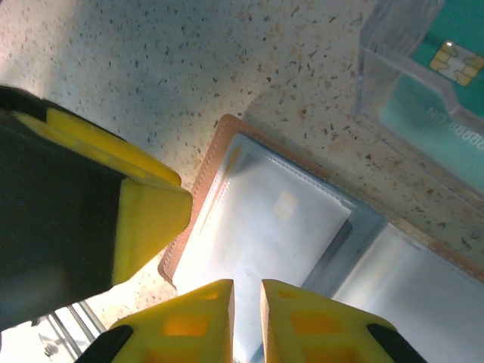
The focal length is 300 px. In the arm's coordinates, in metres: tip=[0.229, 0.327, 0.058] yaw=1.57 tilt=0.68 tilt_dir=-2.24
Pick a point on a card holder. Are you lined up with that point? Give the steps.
Card holder: at (287, 227)
Where the gripper would land if lowered straight down: (292, 263)
Gap right in the picture ≈ -0.002 m
Gap up in the picture ≈ 0.015 m
Picture right, in the arm's axes = (cos(yaw), sin(yaw)) = (cos(1.57), sin(1.57)) = (0.001, 1.000)
Picture up, in the arm's axes = (-sin(yaw), cos(yaw)) = (-1.000, 0.001)
Move = gap right × picture right + gap up × picture up = -0.002 × (0.001, 1.000) + 0.015 × (-1.000, 0.001) = (-0.015, -0.002) m
Goal = tip + move = (0.229, 0.327) + (-0.015, -0.002) = (0.214, 0.325) m
Length of the move = √((-0.015)² + (-0.002)²) = 0.015 m
Lined up (within 0.02 m)? 0.015 < 0.02, so yes
